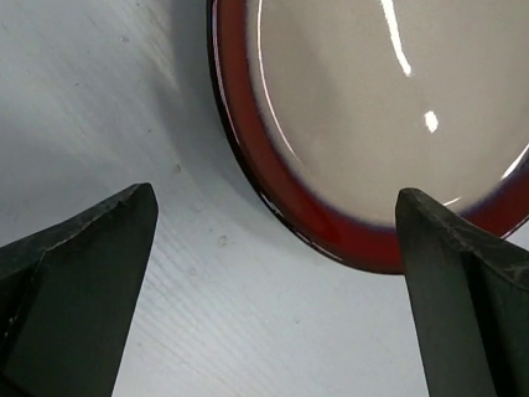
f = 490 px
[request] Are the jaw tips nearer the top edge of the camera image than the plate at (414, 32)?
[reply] no
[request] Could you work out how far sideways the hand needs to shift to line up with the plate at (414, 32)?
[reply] right 56 mm
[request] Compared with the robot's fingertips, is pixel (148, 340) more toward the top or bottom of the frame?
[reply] bottom
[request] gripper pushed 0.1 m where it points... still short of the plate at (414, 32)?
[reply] no
